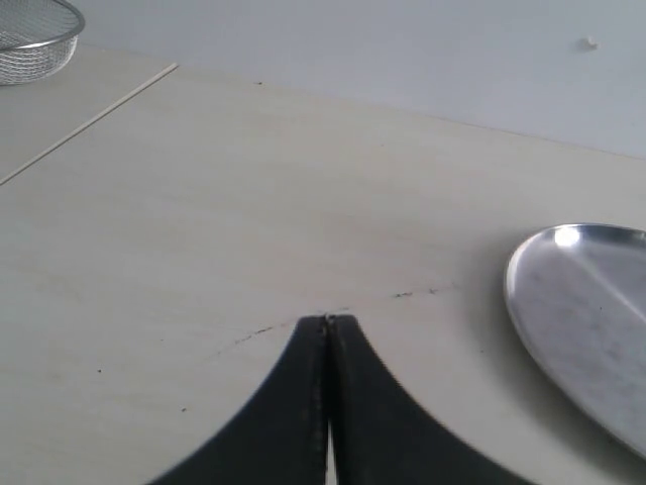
How much farther off is the spot at (370, 34) than the spot at (544, 399), in m? Round it. Leave out the unit.
Answer:
0.30
How far does the spot at (129, 331) lie from the point of view of this shot, in m? Round it. Leave out the unit.
Answer:
0.32
Camera-to-spot at (572, 317) range, in m? Round it. Leave out the unit.
Answer:
0.38
How far off is the spot at (30, 118) from whoever took this picture, in m? Round it. Leave out the unit.
Answer:
0.53
what is distance between the spot at (164, 411) and the spot at (572, 317)
Give it in m. Round it. Leave out the unit.
Answer:
0.30
How far away does the spot at (164, 411) sit from the point where this was shot, in m? Round it. Leave out the unit.
Answer:
0.28
what is distance of the spot at (322, 136) to the camera
Give it in m. Round it. Leave out the unit.
Answer:
0.58
How far apart are the spot at (30, 118) and the spot at (544, 399) in real space, point to point, in m? Round it. Leave out the unit.
Answer:
0.54
